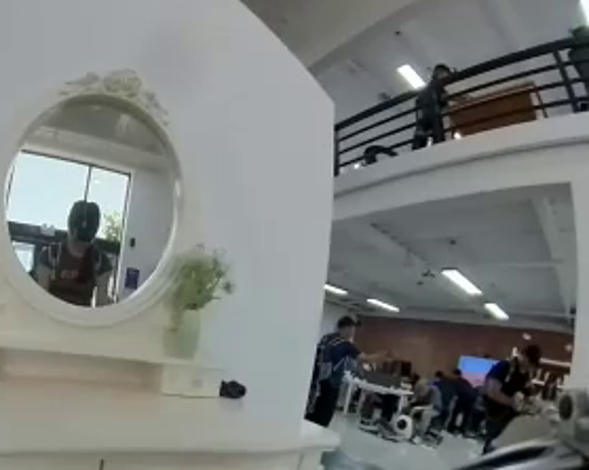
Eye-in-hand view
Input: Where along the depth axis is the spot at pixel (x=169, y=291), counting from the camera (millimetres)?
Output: 775 mm
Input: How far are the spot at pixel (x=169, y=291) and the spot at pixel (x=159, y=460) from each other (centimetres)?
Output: 49.0 cm
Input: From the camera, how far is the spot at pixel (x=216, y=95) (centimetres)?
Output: 105.5 cm
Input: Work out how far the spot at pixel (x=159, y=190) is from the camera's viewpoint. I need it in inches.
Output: 33.6 in
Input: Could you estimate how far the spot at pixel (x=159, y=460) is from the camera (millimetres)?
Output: 341 mm
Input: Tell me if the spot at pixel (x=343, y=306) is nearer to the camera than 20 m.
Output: yes
